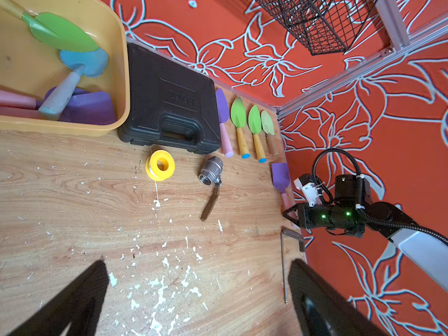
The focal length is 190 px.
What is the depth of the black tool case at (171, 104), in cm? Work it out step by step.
Real size ≈ 18.8 cm
Edges: (167, 146), (177, 63)
Size in pixels = √((177 − 167)² + (146 − 63)²) = 84 px
Distance = focal length × real size / size in pixels = 190 × 18.8 / 84 = 42.5 cm
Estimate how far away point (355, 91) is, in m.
0.654
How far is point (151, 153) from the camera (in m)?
0.411
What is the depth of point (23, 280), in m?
0.253
